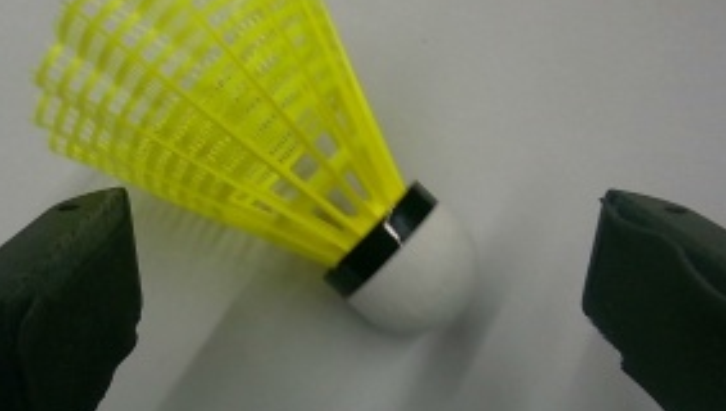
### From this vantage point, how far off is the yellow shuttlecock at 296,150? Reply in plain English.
The yellow shuttlecock at 296,150 sits 10.4 cm from the camera.

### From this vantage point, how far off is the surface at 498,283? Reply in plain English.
The surface at 498,283 lies at roughly 12.4 cm from the camera.

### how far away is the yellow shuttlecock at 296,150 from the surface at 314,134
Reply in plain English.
Measured in 3D, the distance from the surface at 314,134 to the yellow shuttlecock at 296,150 is 0.4 cm.

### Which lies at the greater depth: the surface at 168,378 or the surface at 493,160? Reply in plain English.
Checking the surface at 168,378 against the surface at 493,160, the farther from the camera turns out to be the surface at 493,160.

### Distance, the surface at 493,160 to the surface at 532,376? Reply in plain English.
Measured point to point, the surface at 493,160 and the surface at 532,376 are 5.1 cm apart.

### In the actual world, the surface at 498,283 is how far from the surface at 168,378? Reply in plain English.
The direct distance between the surface at 498,283 and the surface at 168,378 works out to 7.3 cm.

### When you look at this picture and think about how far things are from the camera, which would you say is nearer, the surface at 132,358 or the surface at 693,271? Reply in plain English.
Of the surface at 132,358 and the surface at 693,271, the camera is closer to the surface at 693,271.

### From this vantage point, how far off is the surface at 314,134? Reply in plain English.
The estimated depth of the surface at 314,134 from the camera is 10.5 cm.

